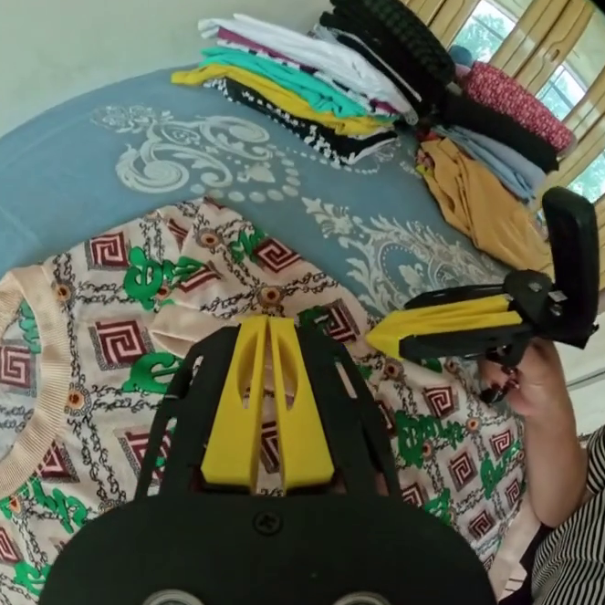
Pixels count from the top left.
Depth reading at the spot at (439, 147)?
672 millimetres
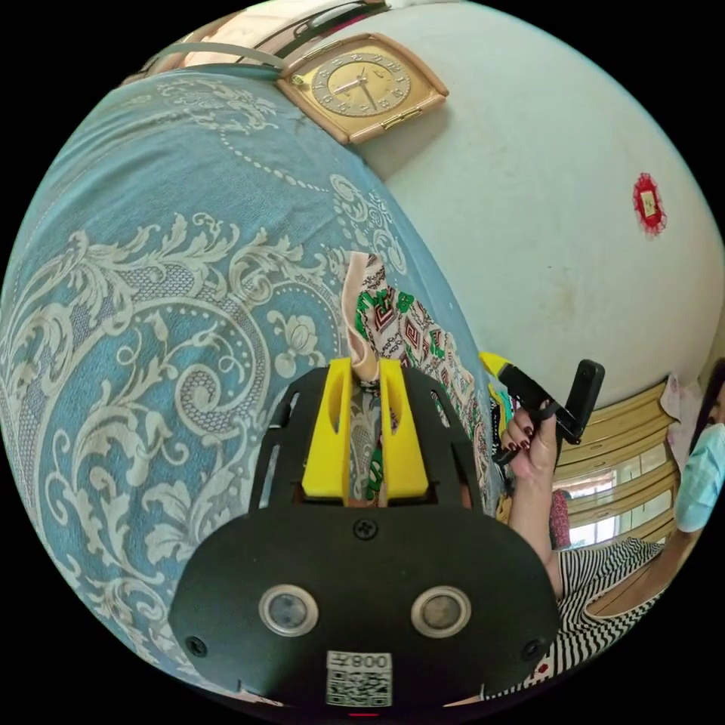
Depth reading at the spot at (524, 311)?
841 millimetres
